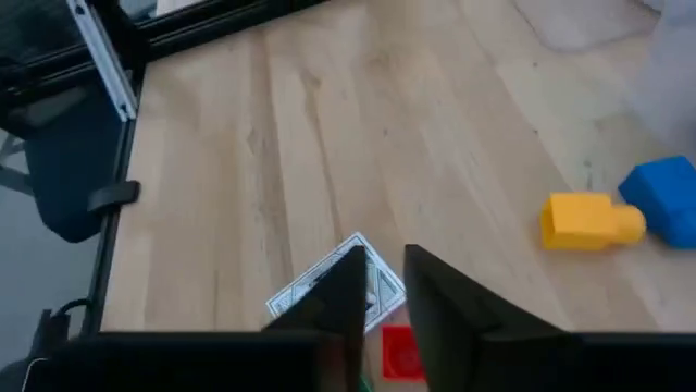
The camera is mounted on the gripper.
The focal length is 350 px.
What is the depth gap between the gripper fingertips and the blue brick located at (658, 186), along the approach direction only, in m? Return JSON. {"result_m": 0.126}
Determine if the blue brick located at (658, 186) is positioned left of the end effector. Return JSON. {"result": false}
